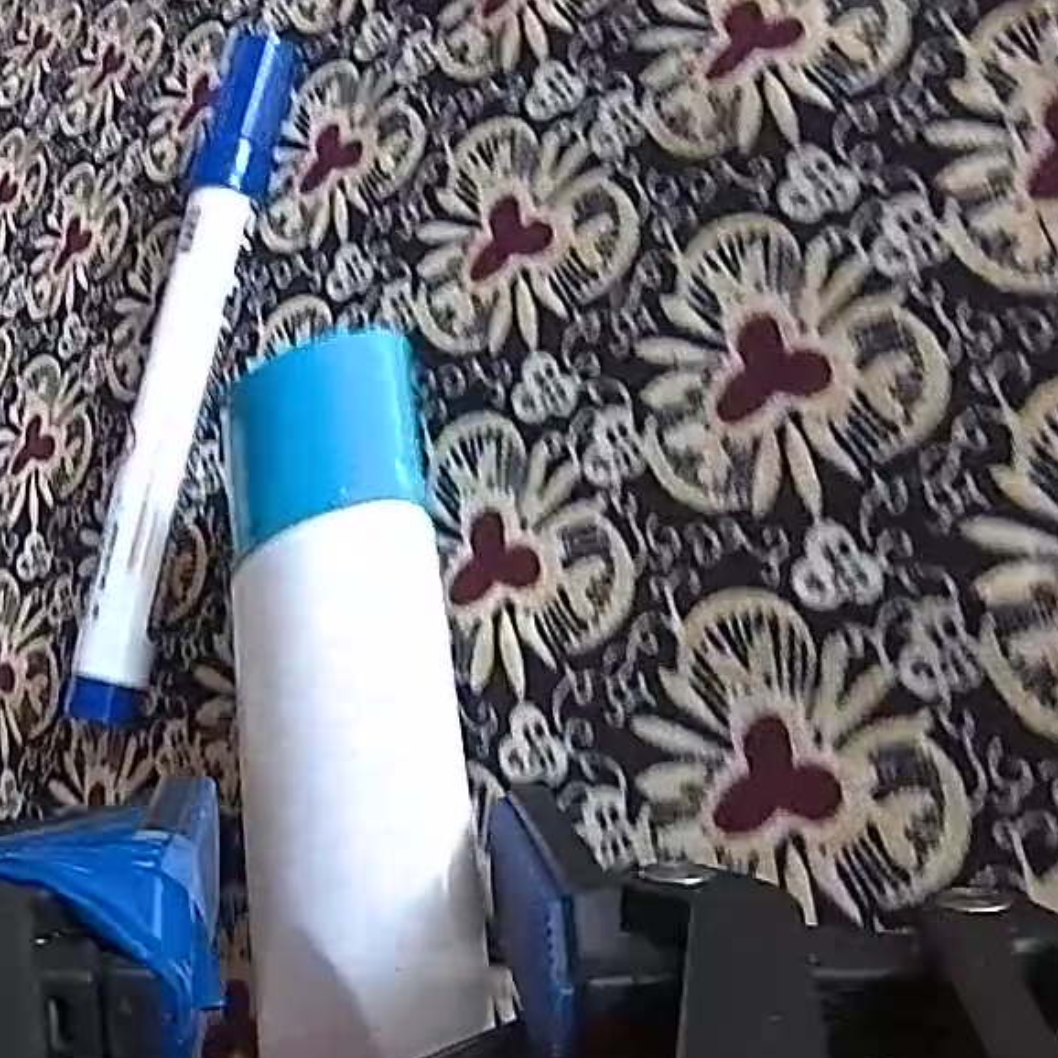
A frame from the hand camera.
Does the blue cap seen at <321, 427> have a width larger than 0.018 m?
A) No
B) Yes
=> B
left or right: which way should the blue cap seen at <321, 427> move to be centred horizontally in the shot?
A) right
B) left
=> A
